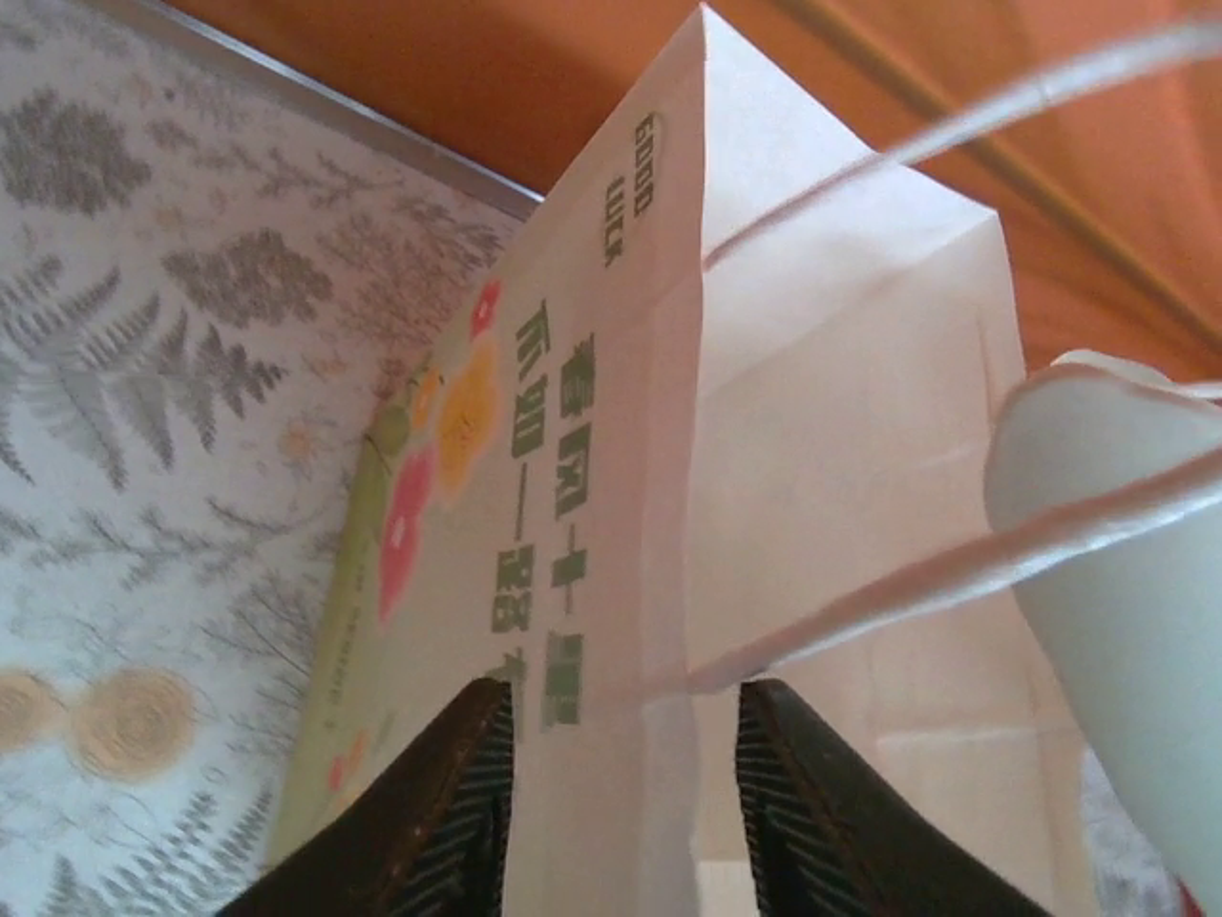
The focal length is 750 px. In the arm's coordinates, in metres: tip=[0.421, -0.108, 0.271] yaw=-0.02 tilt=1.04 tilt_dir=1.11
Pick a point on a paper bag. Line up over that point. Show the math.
Paper bag: pixel (642, 457)
Spot straight below the gripper: (235, 772)
Gap right in the image ≈ 0.012 m
Gap up in the image ≈ 0.044 m
Image right, in the arm's axes = (cos(yaw), sin(yaw)) = (cos(-0.02), sin(-0.02)) = (1.000, -0.020)
Image up, in the arm's axes = (-sin(yaw), cos(yaw)) = (0.020, 1.000)
Move = gap right × image right + gap up × image up = 0.012 × (1.000, -0.020) + 0.044 × (0.020, 1.000) = (0.013, 0.044) m
New position = tip + move = (0.421, -0.108) + (0.013, 0.044) = (0.434, -0.064) m
Distance to move = √(0.013² + 0.044²) = 0.046 m
Lined up before the move (within 0.02 m)? 0.046 ≥ 0.02, so no
